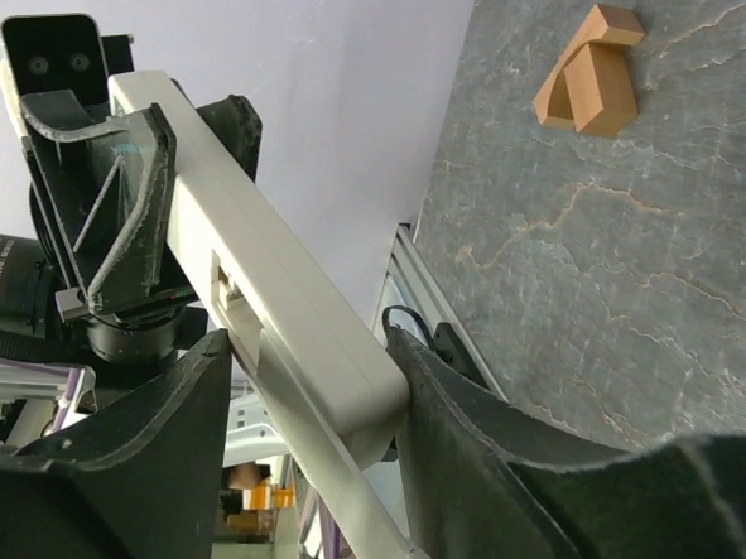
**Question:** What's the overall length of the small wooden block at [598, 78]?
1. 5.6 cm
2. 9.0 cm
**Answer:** 1

